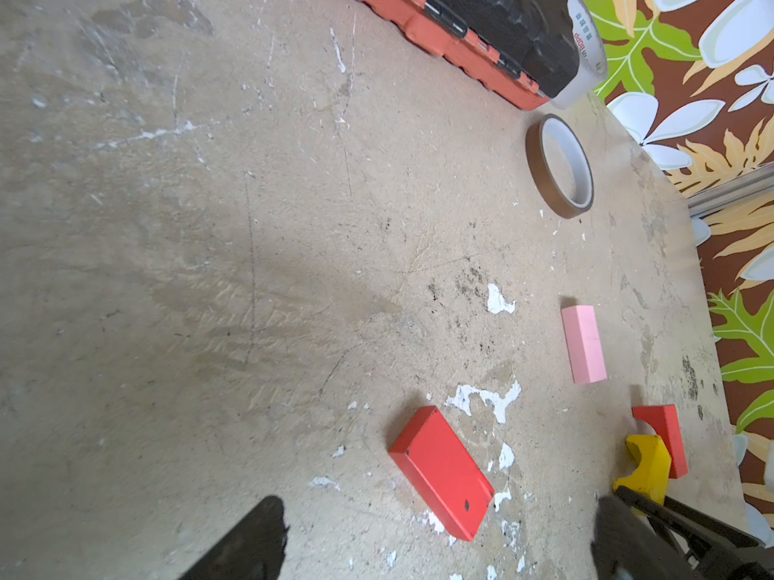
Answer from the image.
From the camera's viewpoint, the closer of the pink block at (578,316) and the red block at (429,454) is the red block.
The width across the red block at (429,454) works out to 3.2 centimetres.
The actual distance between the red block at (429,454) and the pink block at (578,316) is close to 18.2 centimetres.
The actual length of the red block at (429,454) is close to 6.3 centimetres.
